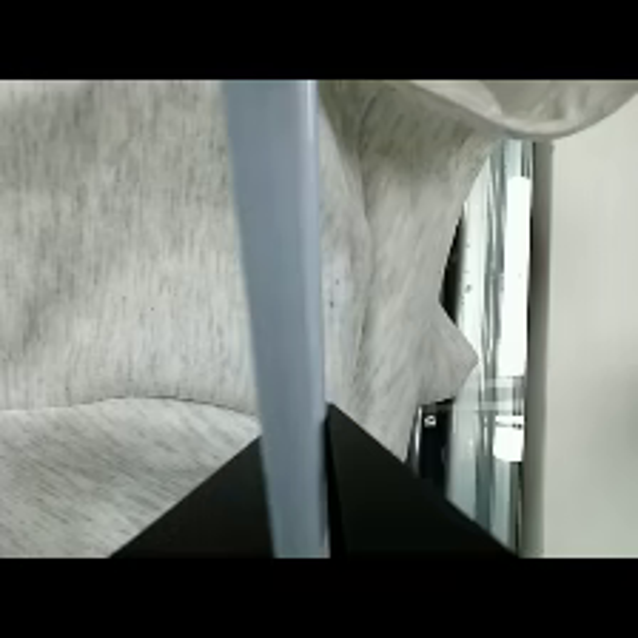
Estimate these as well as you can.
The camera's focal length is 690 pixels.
the surface at (528,365) z-depth: 0.327 m
depth excess of the surface at (440,405) over the surface at (27,365): 0.103 m
measured distance the surface at (440,405) to the surface at (528,365): 0.050 m
Euclidean the surface at (542,482)–the surface at (462,459): 0.041 m
sensor-to-surface at (585,183) distance: 0.350 m
